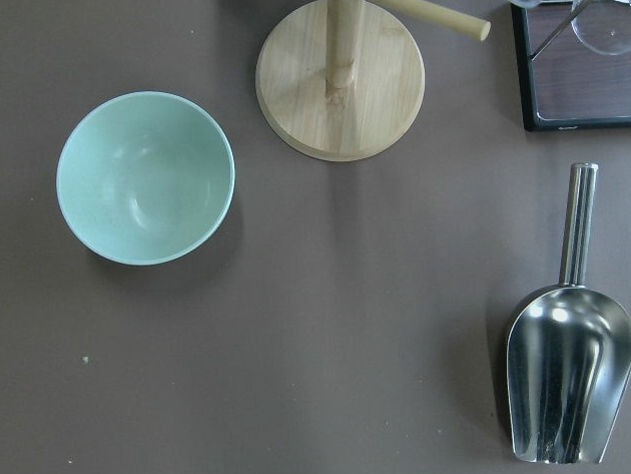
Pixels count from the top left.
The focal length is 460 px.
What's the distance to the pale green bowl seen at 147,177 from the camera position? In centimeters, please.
Around 39 cm.
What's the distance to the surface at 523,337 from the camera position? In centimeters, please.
Around 37 cm.
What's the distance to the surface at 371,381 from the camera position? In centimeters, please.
Around 39 cm.
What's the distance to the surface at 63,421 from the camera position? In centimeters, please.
Around 38 cm.
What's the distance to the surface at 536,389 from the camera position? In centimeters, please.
Around 36 cm.
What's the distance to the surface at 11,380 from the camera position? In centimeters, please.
Around 39 cm.
